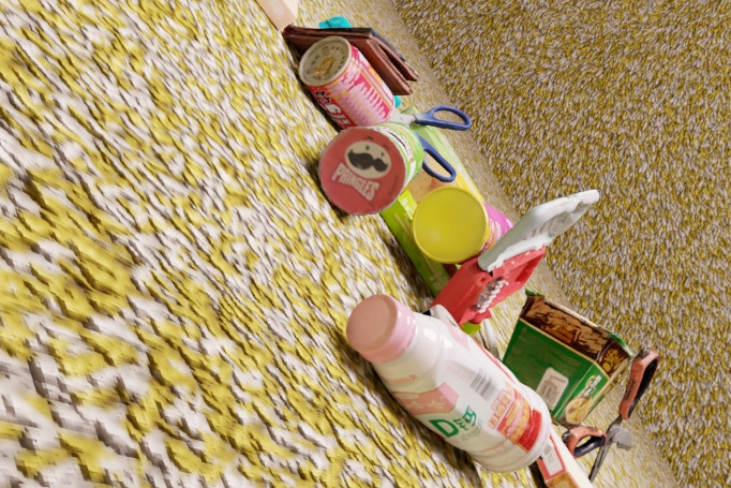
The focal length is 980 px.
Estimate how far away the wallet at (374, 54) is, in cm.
105.7
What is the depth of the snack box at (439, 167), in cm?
123.5
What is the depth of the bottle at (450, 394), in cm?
66.8
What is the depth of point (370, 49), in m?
1.236
